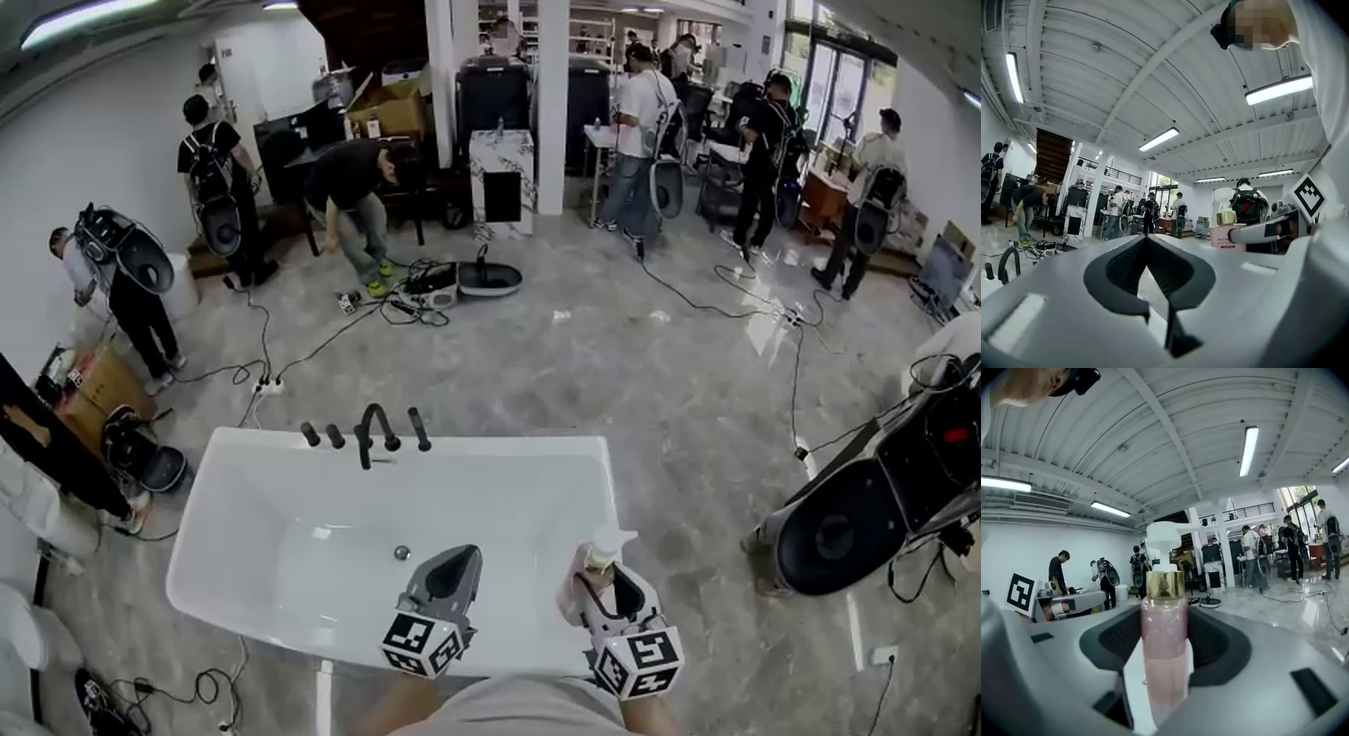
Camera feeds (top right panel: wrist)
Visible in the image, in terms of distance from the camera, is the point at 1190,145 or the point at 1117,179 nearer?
the point at 1190,145

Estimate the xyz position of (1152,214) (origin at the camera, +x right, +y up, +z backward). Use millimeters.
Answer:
(-364, -974, -3365)

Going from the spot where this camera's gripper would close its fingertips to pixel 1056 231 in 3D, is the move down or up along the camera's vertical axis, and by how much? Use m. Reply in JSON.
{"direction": "down", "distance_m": 1.140}

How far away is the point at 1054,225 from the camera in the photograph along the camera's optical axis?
174.1 cm

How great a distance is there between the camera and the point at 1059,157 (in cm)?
263.2

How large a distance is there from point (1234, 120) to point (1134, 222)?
13.562ft

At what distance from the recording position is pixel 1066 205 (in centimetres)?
226.6

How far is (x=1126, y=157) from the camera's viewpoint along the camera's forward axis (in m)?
3.481

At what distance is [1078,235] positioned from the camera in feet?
6.279

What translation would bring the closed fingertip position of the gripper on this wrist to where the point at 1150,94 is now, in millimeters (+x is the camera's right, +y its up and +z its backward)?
(-186, 1537, -1374)

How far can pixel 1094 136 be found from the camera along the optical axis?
8.618ft

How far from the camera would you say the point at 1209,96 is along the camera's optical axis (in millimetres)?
1443

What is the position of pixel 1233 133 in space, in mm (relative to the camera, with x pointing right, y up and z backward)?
(1449, 1031, -2007)

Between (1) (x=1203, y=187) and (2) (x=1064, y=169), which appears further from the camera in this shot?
(1) (x=1203, y=187)

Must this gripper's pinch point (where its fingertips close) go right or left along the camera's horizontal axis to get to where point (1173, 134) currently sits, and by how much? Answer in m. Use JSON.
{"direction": "right", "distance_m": 0.187}

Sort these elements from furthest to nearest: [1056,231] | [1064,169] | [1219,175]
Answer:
[1219,175] > [1064,169] > [1056,231]

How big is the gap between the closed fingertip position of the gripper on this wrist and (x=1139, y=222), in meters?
4.016

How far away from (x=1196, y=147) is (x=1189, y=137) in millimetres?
278

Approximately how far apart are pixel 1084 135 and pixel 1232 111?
3574 mm

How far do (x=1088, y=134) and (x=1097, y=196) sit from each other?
1859mm

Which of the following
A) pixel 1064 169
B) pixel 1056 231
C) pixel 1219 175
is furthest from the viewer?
pixel 1219 175

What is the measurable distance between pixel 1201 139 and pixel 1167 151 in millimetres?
1120

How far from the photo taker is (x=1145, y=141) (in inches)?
113.18

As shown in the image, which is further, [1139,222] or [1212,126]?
[1139,222]

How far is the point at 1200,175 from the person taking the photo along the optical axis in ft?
14.962

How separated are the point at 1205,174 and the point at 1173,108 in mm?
3191

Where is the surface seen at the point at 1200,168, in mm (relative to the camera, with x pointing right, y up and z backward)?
(1395, 610, -4297)
